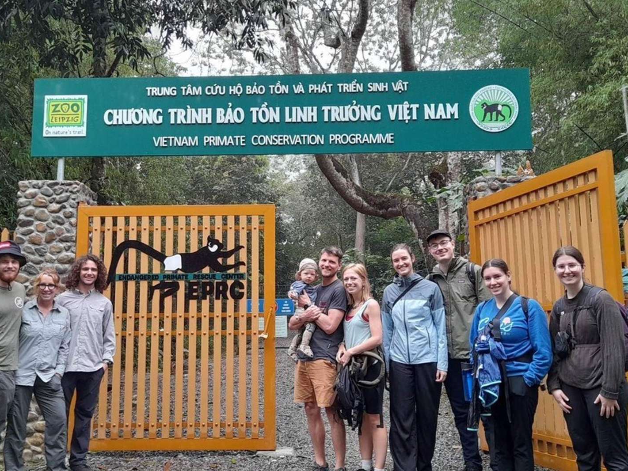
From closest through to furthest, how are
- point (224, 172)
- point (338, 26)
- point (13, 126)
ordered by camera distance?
point (13, 126) < point (338, 26) < point (224, 172)

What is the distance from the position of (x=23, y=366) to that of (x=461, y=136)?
174 inches

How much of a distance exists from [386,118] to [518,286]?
6.90 ft

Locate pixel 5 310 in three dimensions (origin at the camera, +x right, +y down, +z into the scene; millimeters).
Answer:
(-2193, 533, 4251)

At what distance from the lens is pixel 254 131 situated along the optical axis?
6.16 meters

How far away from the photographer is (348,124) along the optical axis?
6.16m

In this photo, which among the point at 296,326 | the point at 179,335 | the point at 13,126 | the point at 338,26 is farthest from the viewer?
the point at 338,26

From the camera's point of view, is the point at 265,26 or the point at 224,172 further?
the point at 224,172

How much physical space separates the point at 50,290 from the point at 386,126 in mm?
3508

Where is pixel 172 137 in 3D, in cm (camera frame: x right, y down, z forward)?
(-145, -100, 617)

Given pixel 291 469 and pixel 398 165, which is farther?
pixel 398 165

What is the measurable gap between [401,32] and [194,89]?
5.58 meters

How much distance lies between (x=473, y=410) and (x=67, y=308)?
3.16 meters

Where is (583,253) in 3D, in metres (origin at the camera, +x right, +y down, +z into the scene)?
(2.03, 0.13, 4.63)

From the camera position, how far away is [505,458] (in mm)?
3983

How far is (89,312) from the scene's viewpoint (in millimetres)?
4799

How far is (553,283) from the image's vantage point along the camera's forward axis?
16.1 ft

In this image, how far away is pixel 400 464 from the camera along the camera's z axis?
432 centimetres

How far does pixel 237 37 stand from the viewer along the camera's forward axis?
481 inches

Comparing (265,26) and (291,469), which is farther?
(265,26)

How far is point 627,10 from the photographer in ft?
43.1

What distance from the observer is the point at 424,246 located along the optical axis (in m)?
11.2

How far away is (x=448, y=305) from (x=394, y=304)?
1.66 ft
